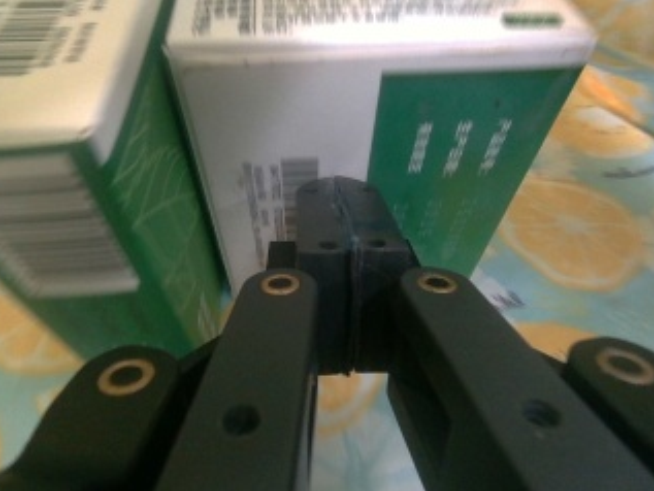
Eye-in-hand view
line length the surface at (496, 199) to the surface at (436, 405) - 5.9 centimetres
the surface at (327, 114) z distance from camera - 8.6 centimetres
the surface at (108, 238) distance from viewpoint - 6.6 centimetres
